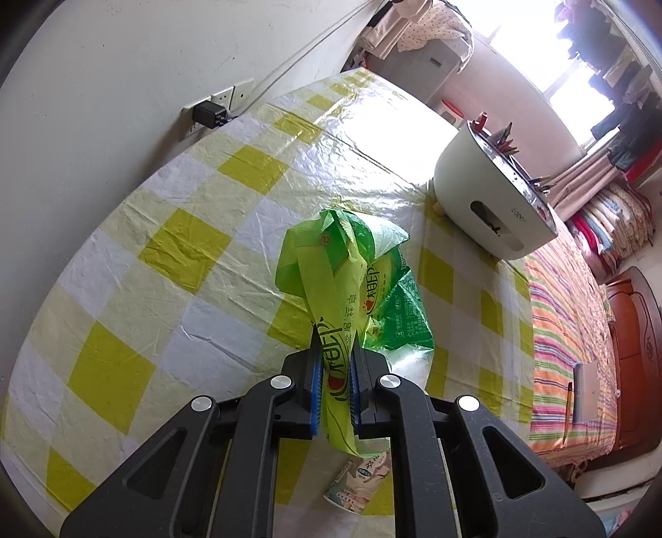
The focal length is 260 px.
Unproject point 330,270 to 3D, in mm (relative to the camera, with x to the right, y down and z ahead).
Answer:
(-1, -1, 102)

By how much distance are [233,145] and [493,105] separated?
2592 millimetres

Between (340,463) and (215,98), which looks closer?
(340,463)

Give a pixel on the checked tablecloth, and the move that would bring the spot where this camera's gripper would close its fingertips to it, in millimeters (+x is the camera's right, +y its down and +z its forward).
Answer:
(174,290), offset (-110, -22, 23)

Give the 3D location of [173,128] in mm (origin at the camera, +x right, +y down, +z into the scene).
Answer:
(-329, -297, 392)

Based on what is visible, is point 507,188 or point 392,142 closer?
point 507,188

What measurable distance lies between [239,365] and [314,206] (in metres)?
0.160

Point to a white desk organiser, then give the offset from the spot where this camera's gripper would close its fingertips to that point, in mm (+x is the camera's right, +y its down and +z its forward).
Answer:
(488, 207), offset (200, -117, 143)

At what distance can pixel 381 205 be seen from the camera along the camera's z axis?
28.8 cm

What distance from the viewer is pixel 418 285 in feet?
0.835

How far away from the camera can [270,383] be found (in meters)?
0.077

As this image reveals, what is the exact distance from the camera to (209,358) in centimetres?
14.6

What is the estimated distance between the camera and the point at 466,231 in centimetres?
33.2

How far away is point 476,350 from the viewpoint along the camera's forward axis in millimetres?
251

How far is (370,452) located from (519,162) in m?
2.945

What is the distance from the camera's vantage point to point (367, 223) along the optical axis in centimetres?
12.2

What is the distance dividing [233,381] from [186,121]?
541 mm

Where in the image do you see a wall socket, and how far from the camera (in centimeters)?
(222, 98), 47.2 centimeters

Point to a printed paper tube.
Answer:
[360,482]

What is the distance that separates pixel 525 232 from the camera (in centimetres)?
27.3

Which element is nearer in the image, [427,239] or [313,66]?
[427,239]
